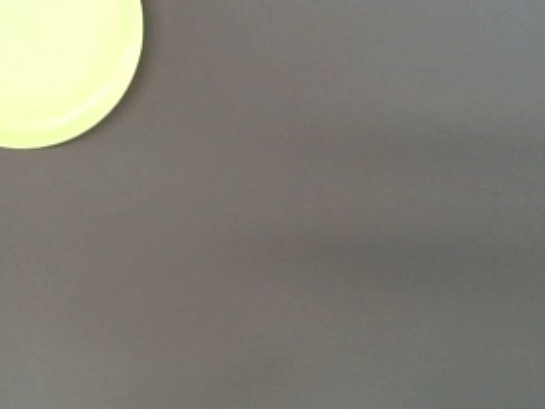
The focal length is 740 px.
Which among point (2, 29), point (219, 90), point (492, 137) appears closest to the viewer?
point (2, 29)

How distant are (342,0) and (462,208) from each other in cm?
19.9

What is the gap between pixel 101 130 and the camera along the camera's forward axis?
0.561 metres

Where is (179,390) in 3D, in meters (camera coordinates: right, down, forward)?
(-0.083, 0.164, 0.650)

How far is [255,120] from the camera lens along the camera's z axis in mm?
579

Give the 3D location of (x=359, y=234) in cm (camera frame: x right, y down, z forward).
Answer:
(6.9, 2.4, 62.7)

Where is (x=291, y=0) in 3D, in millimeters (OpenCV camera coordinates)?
(13, -152, 553)

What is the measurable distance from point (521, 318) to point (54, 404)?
41.2cm

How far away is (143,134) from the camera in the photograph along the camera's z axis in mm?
567

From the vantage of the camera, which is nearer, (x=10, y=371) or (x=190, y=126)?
(x=190, y=126)

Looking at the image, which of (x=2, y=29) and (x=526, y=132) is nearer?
(x=2, y=29)

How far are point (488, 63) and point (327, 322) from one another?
247 millimetres

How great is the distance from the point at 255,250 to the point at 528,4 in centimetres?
28.1

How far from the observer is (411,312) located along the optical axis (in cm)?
65.9

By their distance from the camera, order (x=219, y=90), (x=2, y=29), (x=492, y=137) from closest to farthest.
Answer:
(x=2, y=29) < (x=219, y=90) < (x=492, y=137)

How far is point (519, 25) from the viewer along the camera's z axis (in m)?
0.589

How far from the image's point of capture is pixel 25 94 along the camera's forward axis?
1.761ft

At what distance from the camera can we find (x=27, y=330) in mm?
607

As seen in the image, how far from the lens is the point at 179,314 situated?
625 mm

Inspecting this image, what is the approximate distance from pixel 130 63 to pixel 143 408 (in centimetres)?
30.8

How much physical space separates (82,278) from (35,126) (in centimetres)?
13.6

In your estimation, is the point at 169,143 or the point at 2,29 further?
the point at 169,143

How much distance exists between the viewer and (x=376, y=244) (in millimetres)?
632
